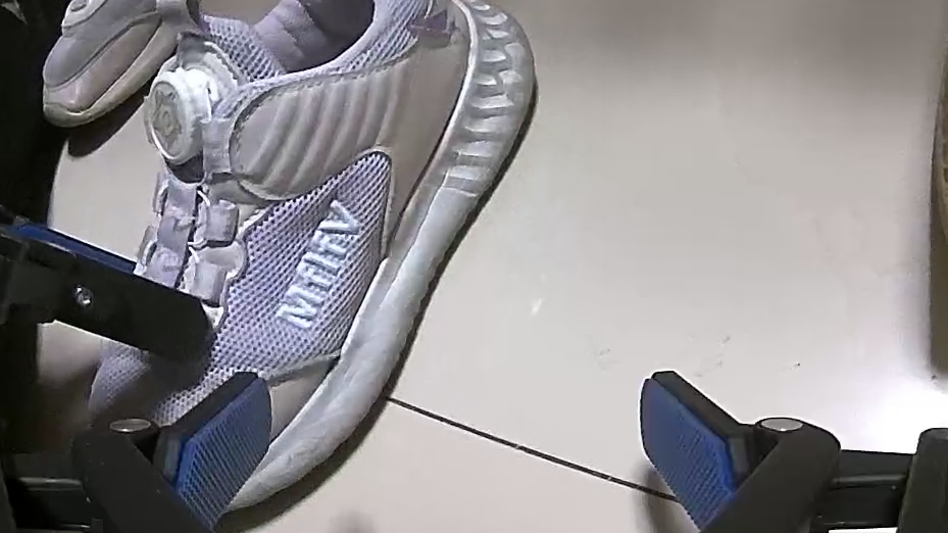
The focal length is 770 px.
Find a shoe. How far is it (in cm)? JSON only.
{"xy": [330, 141], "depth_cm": 21.5}
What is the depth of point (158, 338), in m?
0.195
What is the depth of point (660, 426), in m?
0.125
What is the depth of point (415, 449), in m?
0.222
